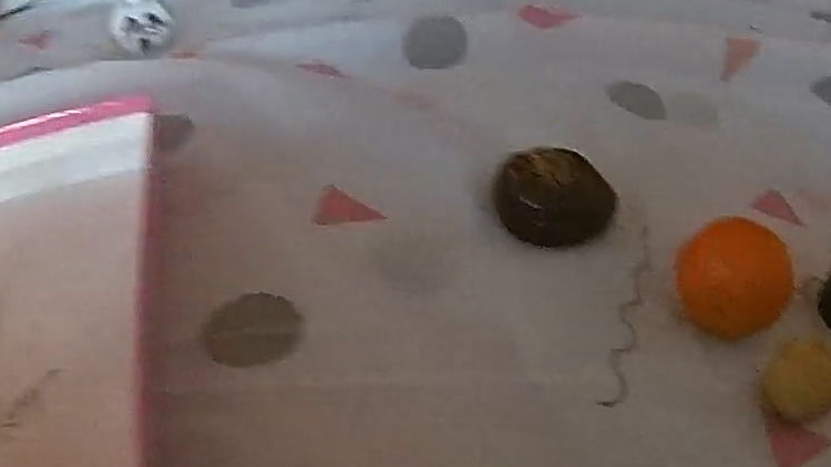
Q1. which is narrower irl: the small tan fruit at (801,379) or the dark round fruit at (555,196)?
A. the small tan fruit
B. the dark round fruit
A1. A.

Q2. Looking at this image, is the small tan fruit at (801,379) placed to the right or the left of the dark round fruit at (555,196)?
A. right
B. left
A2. A.

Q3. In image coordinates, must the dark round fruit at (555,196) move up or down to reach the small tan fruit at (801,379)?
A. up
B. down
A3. B.

